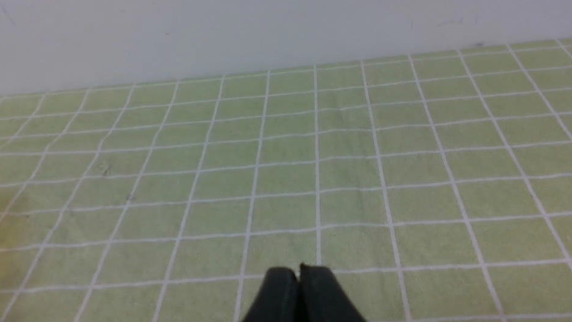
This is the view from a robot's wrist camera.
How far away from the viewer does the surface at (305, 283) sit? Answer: I'd say 105 mm.
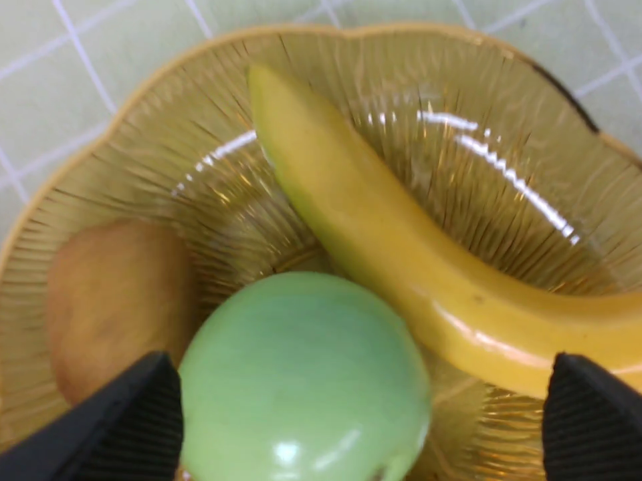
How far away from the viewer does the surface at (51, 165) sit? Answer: I'd say 252 mm.
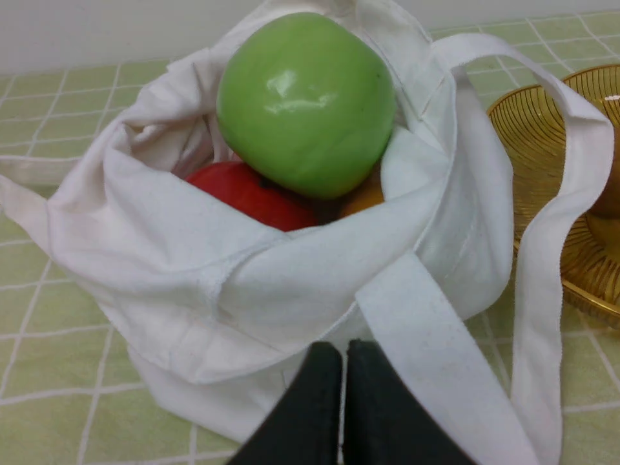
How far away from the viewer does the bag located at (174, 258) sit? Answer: I'd say 208 mm.
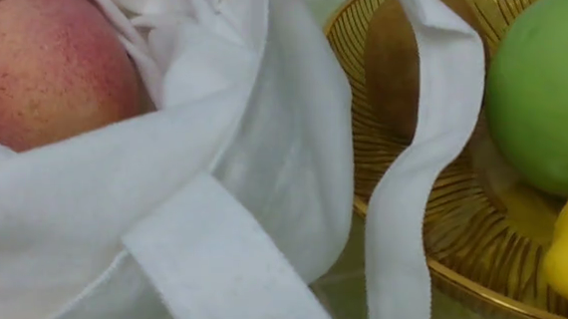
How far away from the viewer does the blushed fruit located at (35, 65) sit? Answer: I'd say 308 mm.
